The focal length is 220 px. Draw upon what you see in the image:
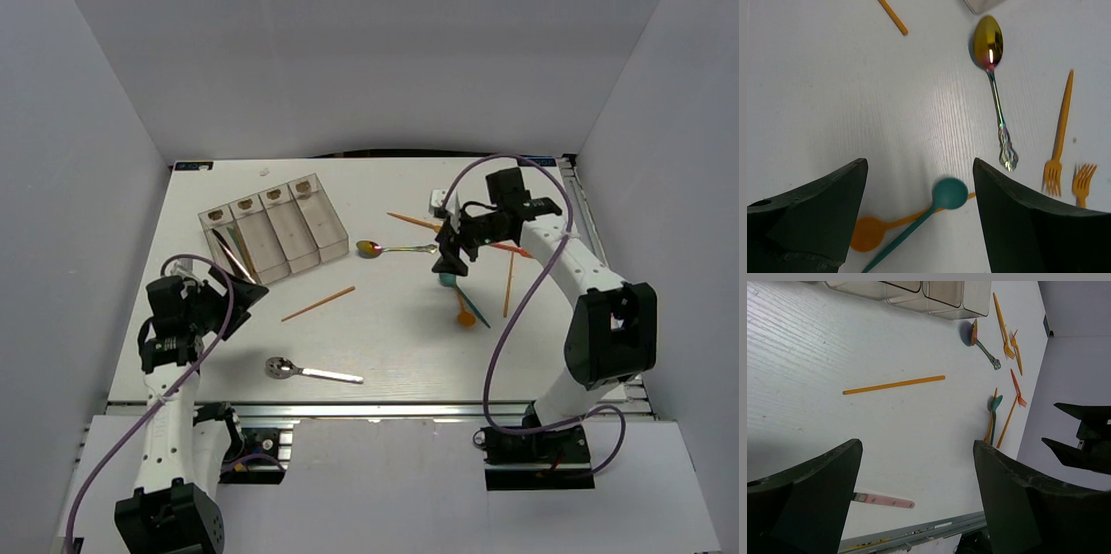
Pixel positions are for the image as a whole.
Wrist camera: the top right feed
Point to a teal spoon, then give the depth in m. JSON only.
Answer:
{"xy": [949, 193], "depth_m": 0.281}

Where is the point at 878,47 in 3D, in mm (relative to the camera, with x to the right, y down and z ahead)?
(-70, -126, 304)

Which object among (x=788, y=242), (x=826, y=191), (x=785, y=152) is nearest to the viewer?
(x=788, y=242)

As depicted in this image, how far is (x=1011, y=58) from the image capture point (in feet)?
1.02

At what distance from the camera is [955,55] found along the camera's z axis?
1.010ft

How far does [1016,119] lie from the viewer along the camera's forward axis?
0.31 metres

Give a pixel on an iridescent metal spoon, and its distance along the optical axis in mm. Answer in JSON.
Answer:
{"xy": [994, 85], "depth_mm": 305}

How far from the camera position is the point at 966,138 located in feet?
0.99

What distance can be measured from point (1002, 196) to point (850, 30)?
1.005 ft

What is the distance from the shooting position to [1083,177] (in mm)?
304

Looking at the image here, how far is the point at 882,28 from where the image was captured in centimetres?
30.5

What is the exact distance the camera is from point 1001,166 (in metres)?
0.30

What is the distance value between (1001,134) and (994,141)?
1.4cm

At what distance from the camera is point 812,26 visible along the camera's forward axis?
0.988ft

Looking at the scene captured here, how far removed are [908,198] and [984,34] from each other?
0.770 feet

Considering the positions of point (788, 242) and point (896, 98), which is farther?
point (896, 98)

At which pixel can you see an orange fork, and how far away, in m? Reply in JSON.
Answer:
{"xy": [1060, 134], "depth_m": 0.305}

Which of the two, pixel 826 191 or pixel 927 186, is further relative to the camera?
pixel 927 186

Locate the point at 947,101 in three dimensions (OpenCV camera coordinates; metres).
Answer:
(0.025, -0.052, 0.303)

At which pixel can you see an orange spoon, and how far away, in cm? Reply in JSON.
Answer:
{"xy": [869, 233], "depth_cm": 27.9}

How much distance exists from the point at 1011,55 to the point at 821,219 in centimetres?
31.3
